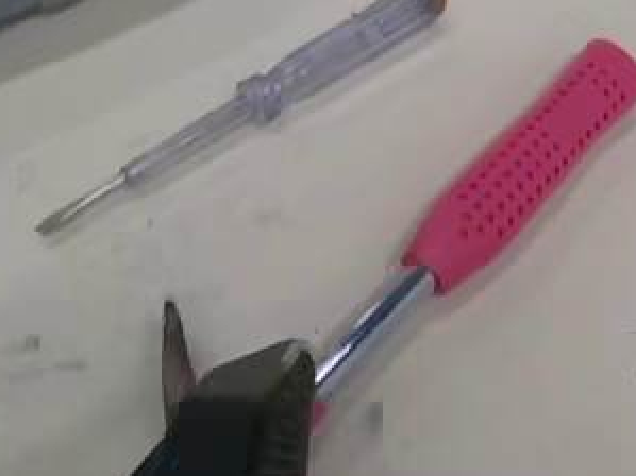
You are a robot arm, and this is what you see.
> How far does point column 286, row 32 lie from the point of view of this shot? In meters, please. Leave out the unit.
0.238
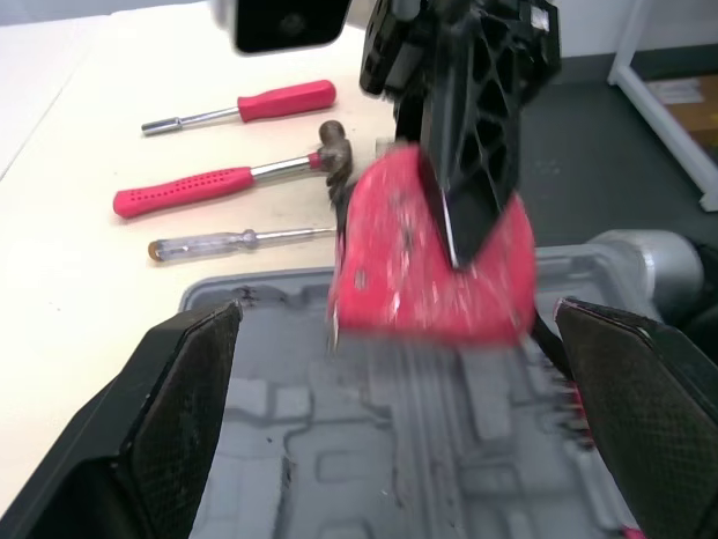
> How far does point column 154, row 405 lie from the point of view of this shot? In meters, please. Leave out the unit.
0.062
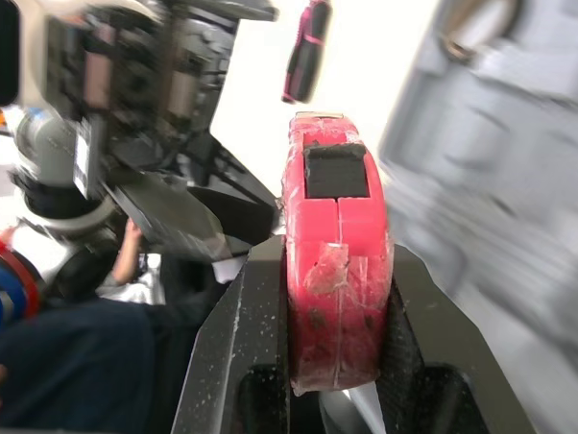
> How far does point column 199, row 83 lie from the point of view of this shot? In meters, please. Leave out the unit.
0.175
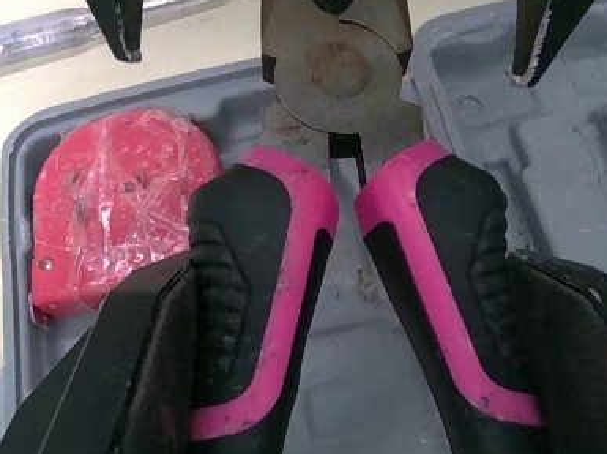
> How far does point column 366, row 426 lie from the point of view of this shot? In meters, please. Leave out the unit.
0.164
